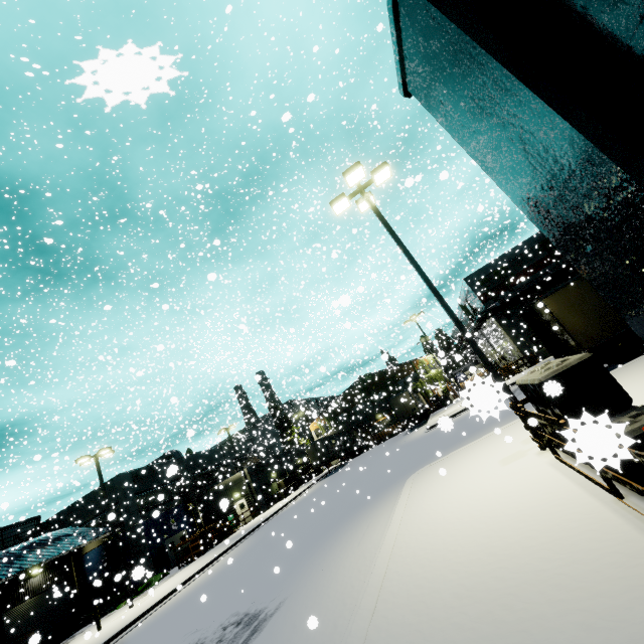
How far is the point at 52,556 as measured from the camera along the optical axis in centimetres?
2542

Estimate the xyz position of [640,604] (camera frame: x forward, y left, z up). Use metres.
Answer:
(2.95, -2.92, -2.59)

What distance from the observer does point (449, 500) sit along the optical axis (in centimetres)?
819

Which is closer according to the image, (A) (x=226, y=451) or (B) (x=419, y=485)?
(B) (x=419, y=485)

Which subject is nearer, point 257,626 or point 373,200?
point 257,626

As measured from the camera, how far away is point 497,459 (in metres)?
9.32

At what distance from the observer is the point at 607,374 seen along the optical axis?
536 centimetres

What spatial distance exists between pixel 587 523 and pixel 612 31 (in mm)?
5620

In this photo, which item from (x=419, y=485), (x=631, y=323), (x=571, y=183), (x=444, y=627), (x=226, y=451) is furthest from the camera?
(x=226, y=451)

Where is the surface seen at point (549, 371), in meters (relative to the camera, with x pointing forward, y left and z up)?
(5.75, -4.07, -0.89)

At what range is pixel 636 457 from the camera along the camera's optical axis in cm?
315

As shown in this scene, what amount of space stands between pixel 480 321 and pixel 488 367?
1088 inches

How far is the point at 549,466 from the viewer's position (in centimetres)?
693

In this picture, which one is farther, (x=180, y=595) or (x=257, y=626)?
(x=180, y=595)

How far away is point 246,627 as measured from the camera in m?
8.18

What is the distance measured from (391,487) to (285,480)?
1125 inches

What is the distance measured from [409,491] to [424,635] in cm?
743

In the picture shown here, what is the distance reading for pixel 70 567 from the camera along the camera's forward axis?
30.8 metres

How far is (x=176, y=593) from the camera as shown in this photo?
17.8m

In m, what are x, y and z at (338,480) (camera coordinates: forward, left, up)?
(28.72, -1.48, -14.14)

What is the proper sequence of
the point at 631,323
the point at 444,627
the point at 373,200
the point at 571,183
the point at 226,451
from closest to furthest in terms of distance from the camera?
the point at 571,183, the point at 631,323, the point at 444,627, the point at 373,200, the point at 226,451

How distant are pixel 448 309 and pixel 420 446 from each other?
15.4 meters

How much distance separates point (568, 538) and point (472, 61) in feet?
18.6
